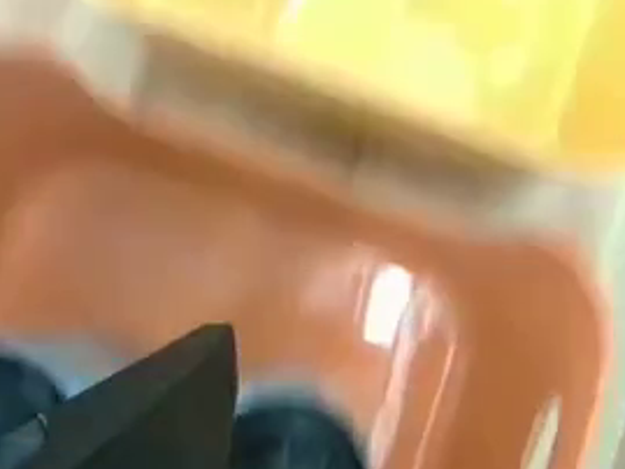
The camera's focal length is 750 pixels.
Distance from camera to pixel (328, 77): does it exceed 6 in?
yep
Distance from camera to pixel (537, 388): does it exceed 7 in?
yep
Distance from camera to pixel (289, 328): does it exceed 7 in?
yep
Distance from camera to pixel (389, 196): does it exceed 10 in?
yep
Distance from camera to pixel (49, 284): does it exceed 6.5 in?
yep
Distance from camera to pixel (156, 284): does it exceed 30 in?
nope
